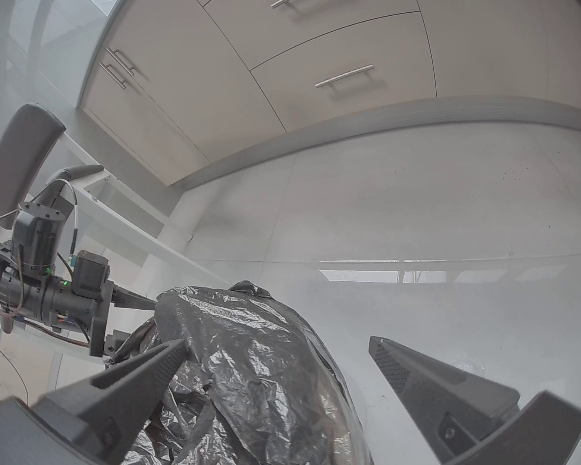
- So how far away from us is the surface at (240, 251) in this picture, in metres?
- That's 0.552m.
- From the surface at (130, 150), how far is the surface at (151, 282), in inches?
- Just about 26.9in.
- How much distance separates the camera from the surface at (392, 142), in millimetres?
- It's about 525mm away.
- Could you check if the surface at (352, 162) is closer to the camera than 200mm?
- nope
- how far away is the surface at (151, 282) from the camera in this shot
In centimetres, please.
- Approximately 70.5cm.
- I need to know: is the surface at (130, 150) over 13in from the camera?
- yep
